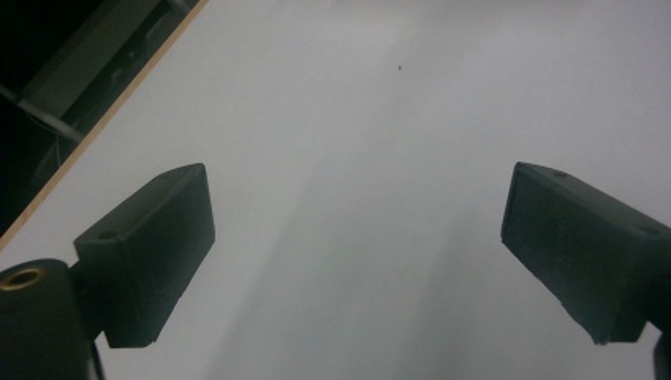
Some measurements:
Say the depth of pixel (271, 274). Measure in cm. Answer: 19.0 centimetres
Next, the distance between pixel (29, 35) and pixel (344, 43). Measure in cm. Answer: 169.5 centimetres
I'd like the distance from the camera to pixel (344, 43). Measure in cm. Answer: 26.6 centimetres
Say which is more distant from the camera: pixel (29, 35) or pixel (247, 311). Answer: pixel (29, 35)
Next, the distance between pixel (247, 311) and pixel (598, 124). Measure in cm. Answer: 20.2 centimetres
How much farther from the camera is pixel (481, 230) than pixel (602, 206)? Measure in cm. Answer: 9.1 centimetres
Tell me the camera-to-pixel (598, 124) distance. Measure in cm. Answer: 16.7 centimetres
